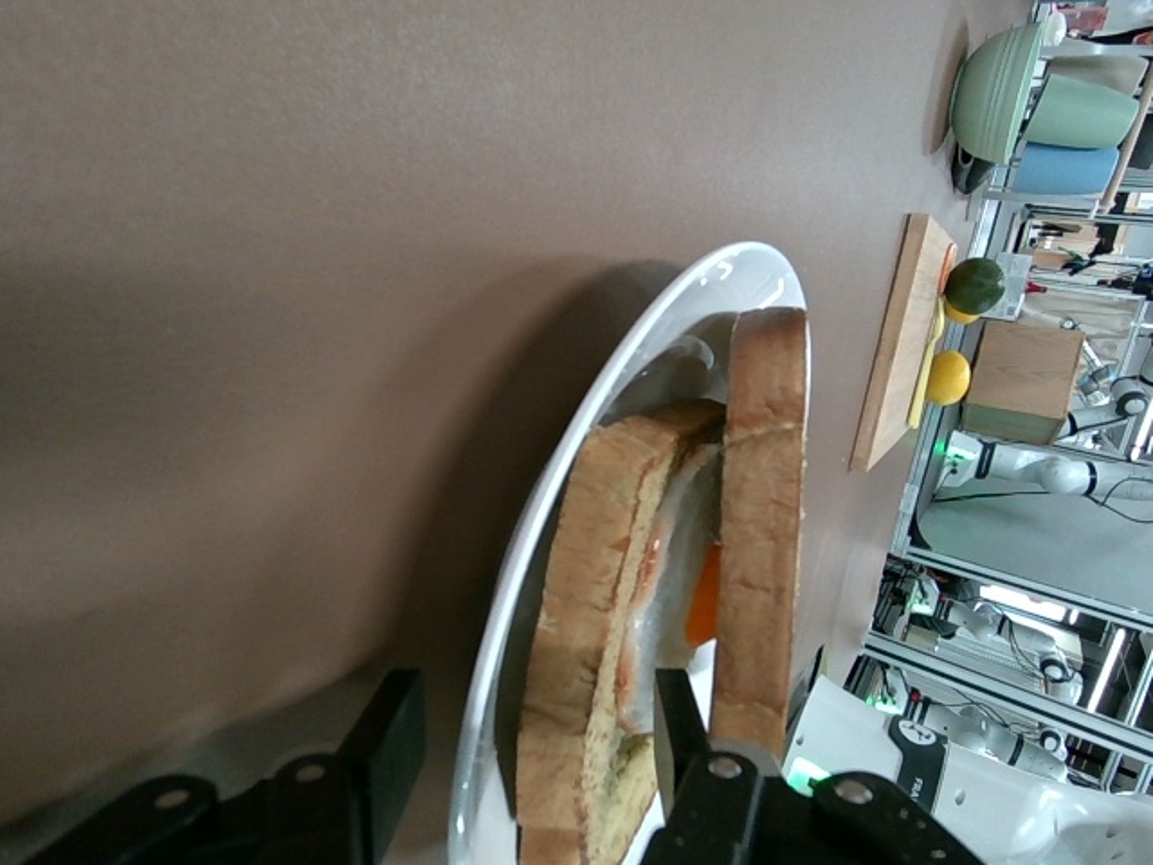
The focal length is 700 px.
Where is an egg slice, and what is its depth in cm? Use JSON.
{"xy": [671, 620], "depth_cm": 19.2}
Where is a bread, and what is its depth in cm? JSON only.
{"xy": [762, 476], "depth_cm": 16.6}
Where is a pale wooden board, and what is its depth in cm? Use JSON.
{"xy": [910, 310], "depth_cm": 63.8}
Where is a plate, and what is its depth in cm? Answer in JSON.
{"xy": [687, 373], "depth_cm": 22.0}
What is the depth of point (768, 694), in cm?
16.7
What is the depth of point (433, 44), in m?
0.124
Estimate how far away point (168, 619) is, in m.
0.107
